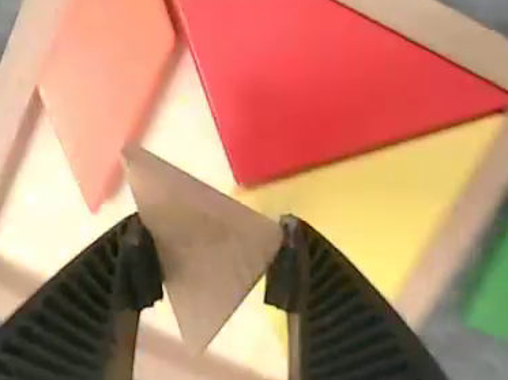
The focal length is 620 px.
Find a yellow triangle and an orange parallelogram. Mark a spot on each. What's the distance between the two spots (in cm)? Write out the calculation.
Yellow triangle: at (397, 207), depth: about 15.1 cm
Orange parallelogram: at (104, 56), depth: about 14.5 cm
Gap in the image plane: about 7.9 cm
Depth gap = 15.1 - 14.5 = 0.6 cm
Total distance = sqrt(gap in the image plane^2 + depth gap^2) = sqrt(7.9^2 + 0.6^2) = 7.9 cm
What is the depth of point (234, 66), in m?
0.14
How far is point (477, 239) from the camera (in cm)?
16.1
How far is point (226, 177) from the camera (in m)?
0.16
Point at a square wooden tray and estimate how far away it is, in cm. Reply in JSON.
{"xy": [3, 132], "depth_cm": 15.2}
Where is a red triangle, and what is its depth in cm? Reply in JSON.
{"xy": [301, 72], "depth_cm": 14.3}
